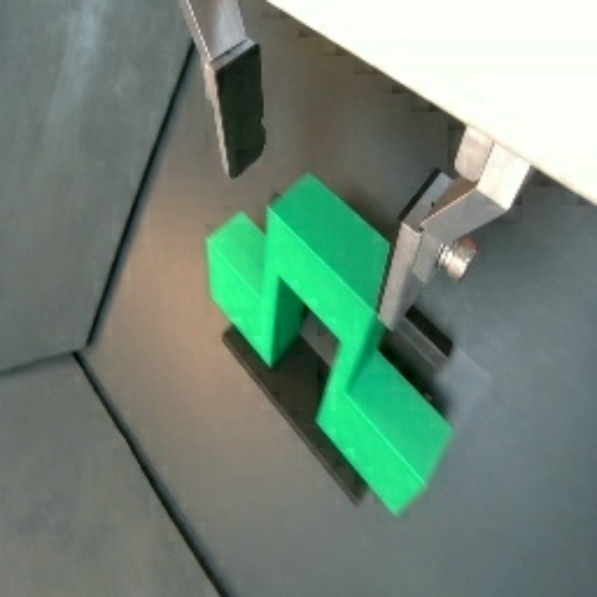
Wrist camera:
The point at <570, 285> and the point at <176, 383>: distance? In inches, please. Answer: The distance is about 11.4 in.
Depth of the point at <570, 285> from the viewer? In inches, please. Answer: Roughly 7.6 in.
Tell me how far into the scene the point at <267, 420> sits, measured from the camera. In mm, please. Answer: Roughly 281 mm from the viewpoint.
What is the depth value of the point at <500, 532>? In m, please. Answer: Looks like 0.212 m.
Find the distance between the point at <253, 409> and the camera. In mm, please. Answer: Roughly 286 mm from the viewpoint.
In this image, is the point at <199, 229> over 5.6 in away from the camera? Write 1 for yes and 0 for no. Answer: 1
